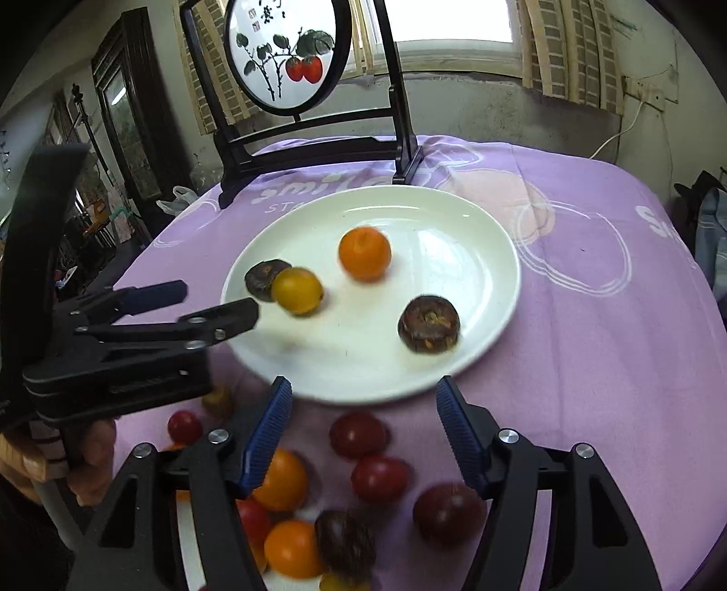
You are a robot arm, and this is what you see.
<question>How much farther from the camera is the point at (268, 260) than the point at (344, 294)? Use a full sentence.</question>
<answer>Relative to the point at (344, 294), the point at (268, 260) is further back by 39mm.</answer>
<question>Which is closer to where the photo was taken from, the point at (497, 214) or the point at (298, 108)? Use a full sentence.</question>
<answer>Between the point at (497, 214) and the point at (298, 108), the lens is nearest to the point at (497, 214).</answer>
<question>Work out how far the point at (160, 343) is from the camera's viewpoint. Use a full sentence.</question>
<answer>The estimated depth of the point at (160, 343) from the camera is 89mm.</answer>
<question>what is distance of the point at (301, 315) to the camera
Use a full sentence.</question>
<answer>The z-distance from the camera to the point at (301, 315) is 232mm.</answer>
